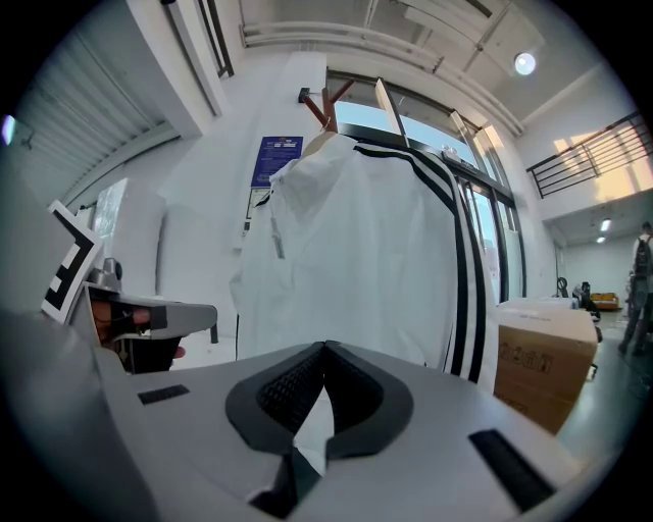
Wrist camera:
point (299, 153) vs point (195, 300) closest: Point (195, 300)
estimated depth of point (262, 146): 896 millimeters
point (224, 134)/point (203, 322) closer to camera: Point (203, 322)
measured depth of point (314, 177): 221 millimeters
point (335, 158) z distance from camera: 225 millimeters
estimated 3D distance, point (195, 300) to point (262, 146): 1130 millimeters
